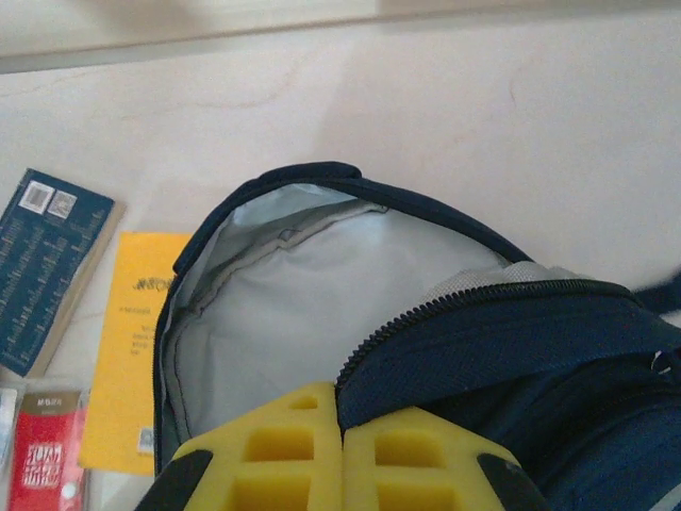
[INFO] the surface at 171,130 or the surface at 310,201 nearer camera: The surface at 310,201
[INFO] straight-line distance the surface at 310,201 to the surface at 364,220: 48 millimetres
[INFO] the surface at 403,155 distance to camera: 388 millimetres
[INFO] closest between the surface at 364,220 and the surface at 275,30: The surface at 364,220
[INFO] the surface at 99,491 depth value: 363 millimetres
